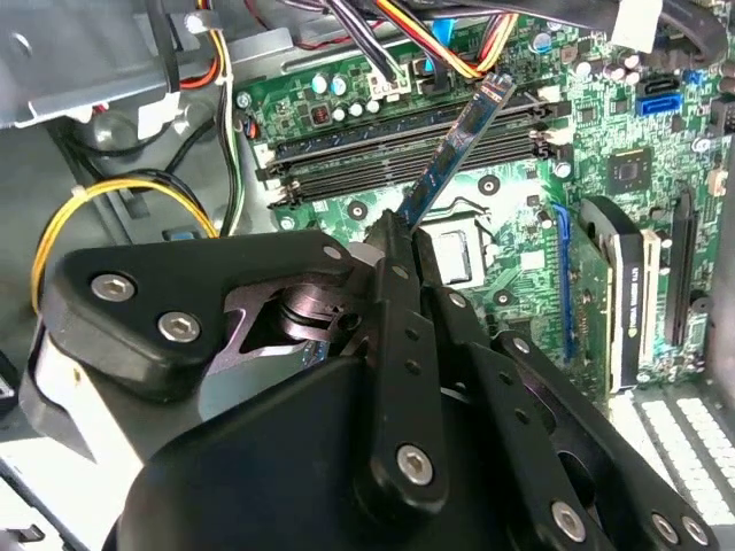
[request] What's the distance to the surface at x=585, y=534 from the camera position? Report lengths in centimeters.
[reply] Close to 6.6 cm.
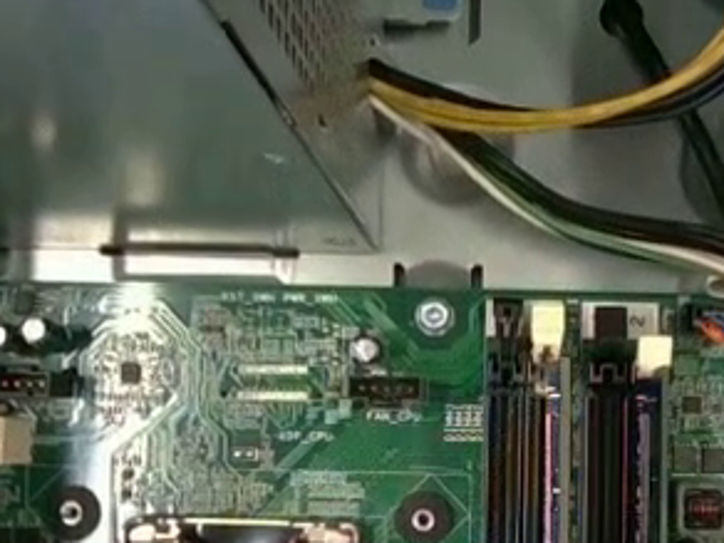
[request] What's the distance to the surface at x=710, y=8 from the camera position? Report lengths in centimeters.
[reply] Close to 22.6 cm.
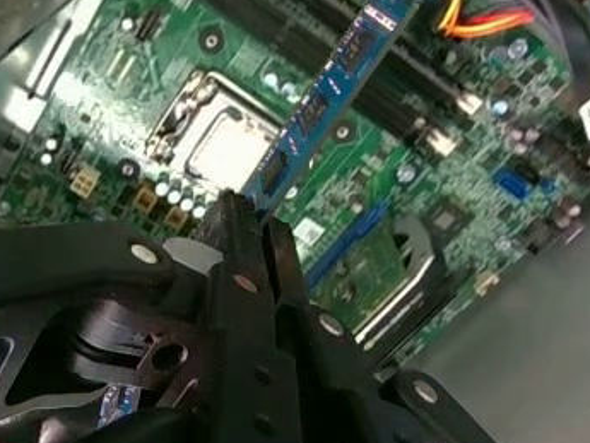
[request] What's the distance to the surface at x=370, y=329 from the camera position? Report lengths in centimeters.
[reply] Close to 30.0 cm.
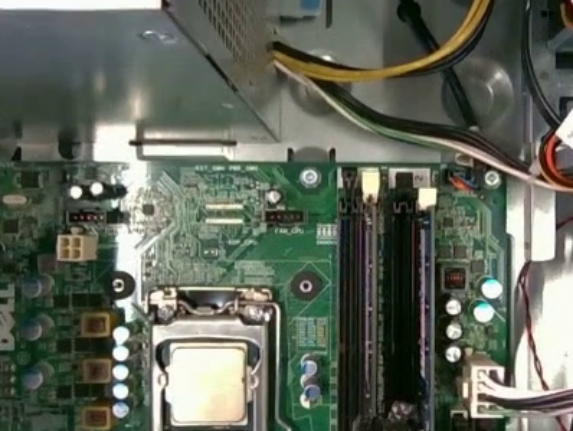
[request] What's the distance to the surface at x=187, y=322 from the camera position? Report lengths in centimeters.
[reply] Close to 22.8 cm.
